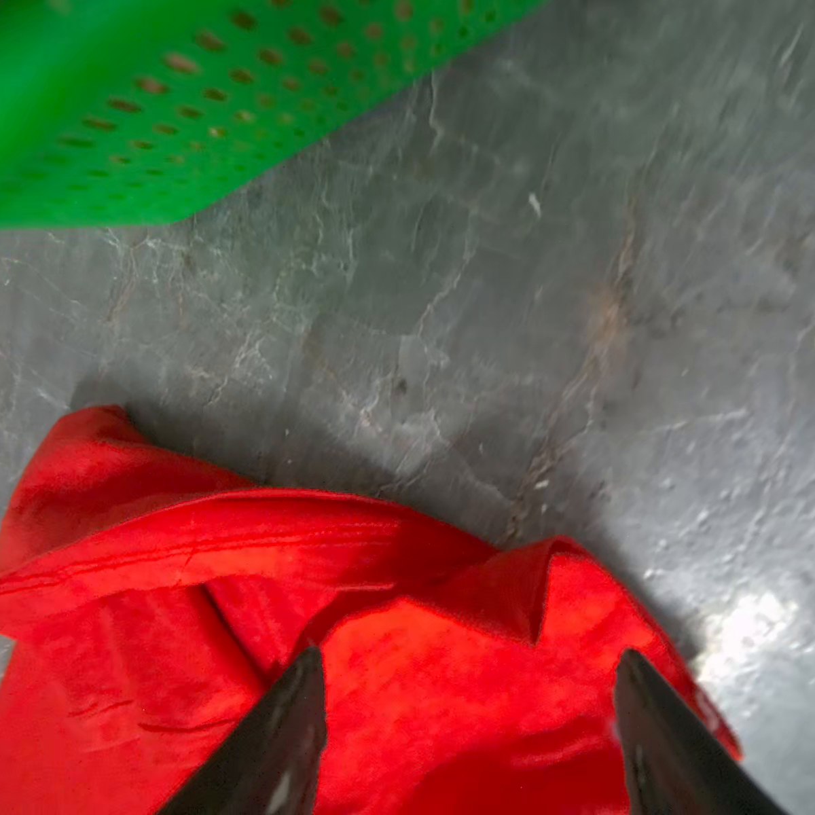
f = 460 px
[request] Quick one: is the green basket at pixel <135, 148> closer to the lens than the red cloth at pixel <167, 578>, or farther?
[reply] closer
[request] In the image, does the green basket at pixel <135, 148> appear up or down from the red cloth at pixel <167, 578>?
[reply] up
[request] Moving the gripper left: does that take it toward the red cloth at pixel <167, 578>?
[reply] Yes
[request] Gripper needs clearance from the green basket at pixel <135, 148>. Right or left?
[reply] right
